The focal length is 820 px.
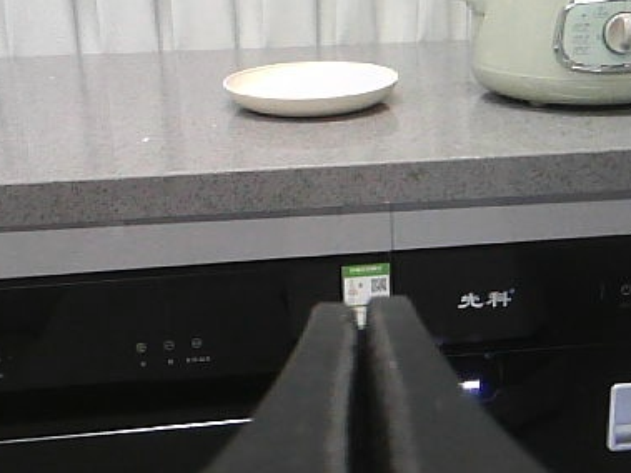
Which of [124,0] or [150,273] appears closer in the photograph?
[150,273]

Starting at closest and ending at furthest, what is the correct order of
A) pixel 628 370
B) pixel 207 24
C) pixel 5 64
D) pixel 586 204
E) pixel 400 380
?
pixel 400 380 < pixel 586 204 < pixel 628 370 < pixel 5 64 < pixel 207 24

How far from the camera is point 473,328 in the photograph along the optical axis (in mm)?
791

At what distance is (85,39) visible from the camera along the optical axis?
50.80 inches

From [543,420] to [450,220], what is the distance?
23.1 cm

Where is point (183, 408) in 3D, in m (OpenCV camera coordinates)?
(-0.120, 0.157, 0.795)

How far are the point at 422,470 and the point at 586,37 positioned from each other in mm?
798

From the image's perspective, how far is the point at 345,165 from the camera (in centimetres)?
71.4

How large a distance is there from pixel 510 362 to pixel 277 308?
230 millimetres

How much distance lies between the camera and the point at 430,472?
81mm

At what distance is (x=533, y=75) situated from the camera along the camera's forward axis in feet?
2.764

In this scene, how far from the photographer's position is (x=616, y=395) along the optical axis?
0.815 metres

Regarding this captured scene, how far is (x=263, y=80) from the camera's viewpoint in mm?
986

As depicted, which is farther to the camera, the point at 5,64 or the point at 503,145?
the point at 5,64

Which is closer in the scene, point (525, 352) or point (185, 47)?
point (525, 352)

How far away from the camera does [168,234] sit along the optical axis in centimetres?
74.0

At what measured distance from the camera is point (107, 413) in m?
0.795

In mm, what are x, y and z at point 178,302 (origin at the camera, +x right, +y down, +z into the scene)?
(-121, 58, 754)

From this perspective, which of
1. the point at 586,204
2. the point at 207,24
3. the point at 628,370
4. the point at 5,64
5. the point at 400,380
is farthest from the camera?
the point at 207,24

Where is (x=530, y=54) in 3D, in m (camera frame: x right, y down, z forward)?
(0.223, -0.189, 0.838)

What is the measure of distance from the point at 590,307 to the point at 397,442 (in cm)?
74.1

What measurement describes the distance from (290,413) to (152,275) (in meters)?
0.670

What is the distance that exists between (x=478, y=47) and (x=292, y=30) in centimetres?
49.1
